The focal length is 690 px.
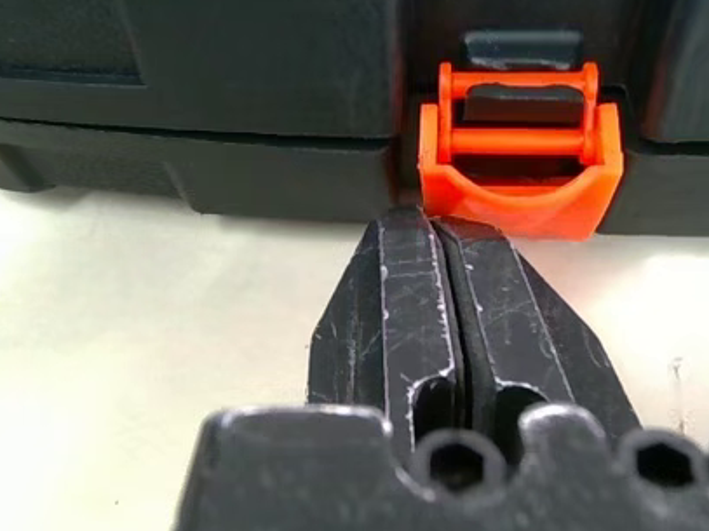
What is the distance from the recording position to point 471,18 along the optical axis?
0.096 metres

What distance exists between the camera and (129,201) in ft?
0.474

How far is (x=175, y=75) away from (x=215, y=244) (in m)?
0.044

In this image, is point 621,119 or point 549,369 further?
point 621,119

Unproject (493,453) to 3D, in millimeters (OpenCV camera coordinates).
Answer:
(11, 15, 57)

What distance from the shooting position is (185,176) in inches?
4.66

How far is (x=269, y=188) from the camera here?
118 mm

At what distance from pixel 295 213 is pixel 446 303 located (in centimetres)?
5.9

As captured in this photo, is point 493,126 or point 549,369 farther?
point 493,126

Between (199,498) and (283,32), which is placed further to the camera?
(283,32)

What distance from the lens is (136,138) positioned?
111mm

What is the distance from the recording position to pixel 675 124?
9.4 centimetres

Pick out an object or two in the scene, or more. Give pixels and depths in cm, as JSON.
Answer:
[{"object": "orange latch", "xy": [516, 148], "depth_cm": 9.8}]

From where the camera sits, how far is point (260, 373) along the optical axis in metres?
0.120

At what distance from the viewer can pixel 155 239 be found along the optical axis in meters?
0.138

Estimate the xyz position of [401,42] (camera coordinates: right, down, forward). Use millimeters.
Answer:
(6, -31, 92)

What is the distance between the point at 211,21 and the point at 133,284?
0.060 meters

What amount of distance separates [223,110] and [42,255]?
0.060 meters
